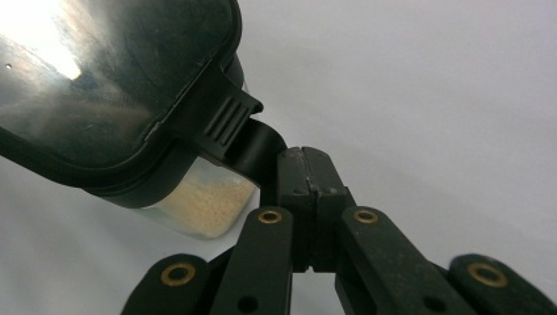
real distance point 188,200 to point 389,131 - 12.5 cm
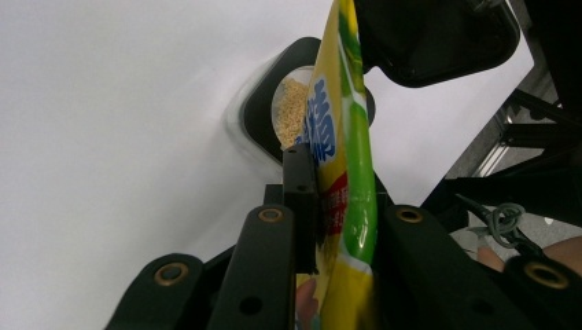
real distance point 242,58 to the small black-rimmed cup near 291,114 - 9.4 cm
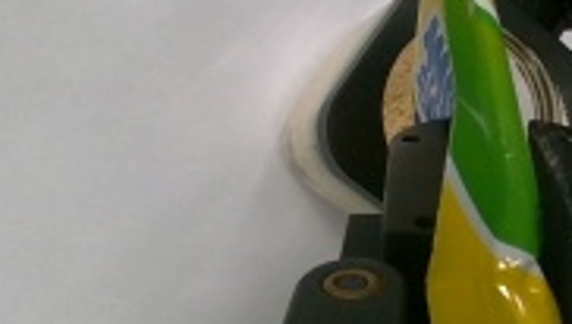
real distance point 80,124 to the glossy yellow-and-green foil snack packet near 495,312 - 20.7 cm
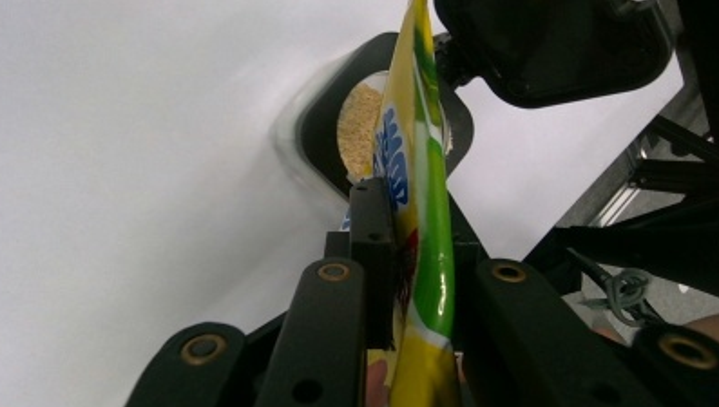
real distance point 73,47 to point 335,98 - 14.2 cm
